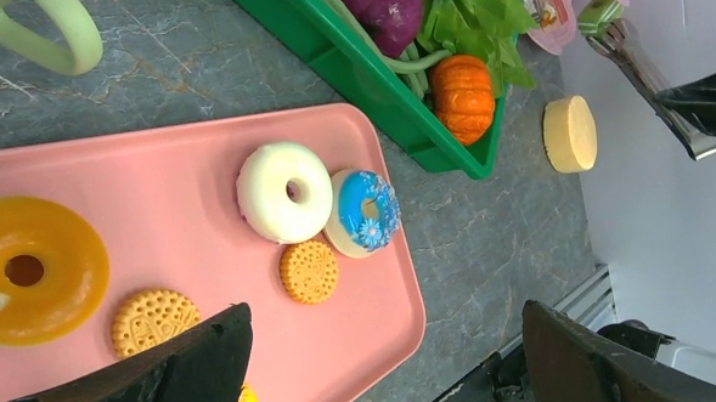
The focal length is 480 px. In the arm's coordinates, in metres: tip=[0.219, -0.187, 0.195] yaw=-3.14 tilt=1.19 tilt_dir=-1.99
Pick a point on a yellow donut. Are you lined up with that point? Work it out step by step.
Yellow donut: pixel (50, 254)
Where the gripper would land if lowered straight down: (167, 317)
Gap right in the image ≈ -0.061 m
Gap up in the image ≈ 0.028 m
Image right, in the arm's axes = (cos(yaw), sin(yaw)) = (cos(-3.14), sin(-3.14)) = (-1.000, -0.002)
Image up, in the arm's axes = (-sin(yaw), cos(yaw)) = (0.002, -1.000)
Move = gap right * image right + gap up * image up = -0.061 * (-1.000, -0.002) + 0.028 * (0.002, -1.000) = (0.061, -0.028) m
New position = tip + move = (0.219, -0.187) + (0.061, -0.028) = (0.280, -0.215) m
Distance to move = sqrt(0.061^2 + (-0.028)^2) = 0.067 m
Lined up (within 0.02 m)? 0.067 >= 0.02, so no
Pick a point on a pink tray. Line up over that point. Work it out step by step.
Pink tray: pixel (156, 188)
Where the gripper would land if lowered straight down: (167, 317)
Gap right in the image ≈ -0.008 m
Gap up in the image ≈ 0.075 m
Image right, in the arm's axes = (cos(yaw), sin(yaw)) = (cos(-3.14), sin(-3.14)) = (-1.000, -0.002)
Image up, in the arm's axes = (-sin(yaw), cos(yaw)) = (0.002, -1.000)
Move = gap right * image right + gap up * image up = -0.008 * (-1.000, -0.002) + 0.075 * (0.002, -1.000) = (0.008, -0.075) m
New position = tip + move = (0.219, -0.187) + (0.008, -0.075) = (0.227, -0.262) m
Distance to move = sqrt(0.008^2 + (-0.075)^2) = 0.075 m
Lined up before moving (within 0.02 m)? 0.075 >= 0.02, so no
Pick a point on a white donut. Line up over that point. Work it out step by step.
White donut: pixel (285, 219)
Where the gripper would land if lowered straight down: (167, 317)
Gap right in the image ≈ 0.062 m
Gap up in the image ≈ 0.063 m
Image right, in the arm's axes = (cos(yaw), sin(yaw)) = (cos(-3.14), sin(-3.14)) = (-1.000, -0.002)
Image up, in the arm's axes = (-sin(yaw), cos(yaw)) = (0.002, -1.000)
Move = gap right * image right + gap up * image up = 0.062 * (-1.000, -0.002) + 0.063 * (0.002, -1.000) = (-0.062, -0.063) m
New position = tip + move = (0.219, -0.187) + (-0.062, -0.063) = (0.157, -0.250) m
Distance to move = sqrt((-0.062)^2 + (-0.063)^2) = 0.088 m
Lined up before moving (within 0.02 m)? 0.088 >= 0.02, so no
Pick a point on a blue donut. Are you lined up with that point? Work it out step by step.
Blue donut: pixel (364, 187)
Where the gripper would land if lowered straight down: (167, 317)
Gap right in the image ≈ 0.130 m
Gap up in the image ≈ 0.098 m
Image right, in the arm's axes = (cos(yaw), sin(yaw)) = (cos(-3.14), sin(-3.14)) = (-1.000, -0.002)
Image up, in the arm's axes = (-sin(yaw), cos(yaw)) = (0.002, -1.000)
Move = gap right * image right + gap up * image up = 0.130 * (-1.000, -0.002) + 0.098 * (0.002, -1.000) = (-0.130, -0.098) m
New position = tip + move = (0.219, -0.187) + (-0.130, -0.098) = (0.089, -0.285) m
Distance to move = sqrt((-0.130)^2 + (-0.098)^2) = 0.163 m
Lined up (within 0.02 m)? 0.163 >= 0.02, so no
